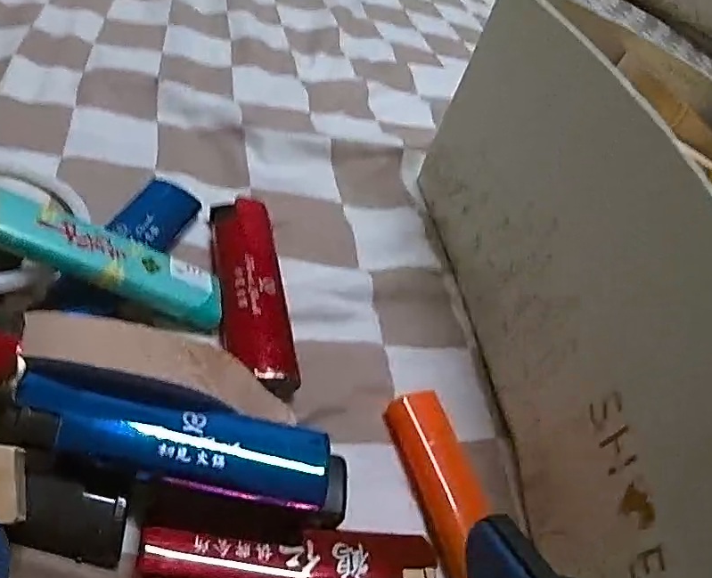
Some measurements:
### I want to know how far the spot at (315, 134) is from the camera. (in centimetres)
roughly 26.2 centimeters

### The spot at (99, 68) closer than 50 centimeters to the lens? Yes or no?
yes

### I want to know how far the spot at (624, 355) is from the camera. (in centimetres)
roughly 14.2 centimeters

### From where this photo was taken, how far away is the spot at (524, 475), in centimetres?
roughly 17.8 centimeters

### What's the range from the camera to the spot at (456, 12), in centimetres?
roughly 46.3 centimeters

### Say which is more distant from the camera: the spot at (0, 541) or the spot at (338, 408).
the spot at (338, 408)

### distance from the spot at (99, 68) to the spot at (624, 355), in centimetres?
roughly 26.4 centimeters

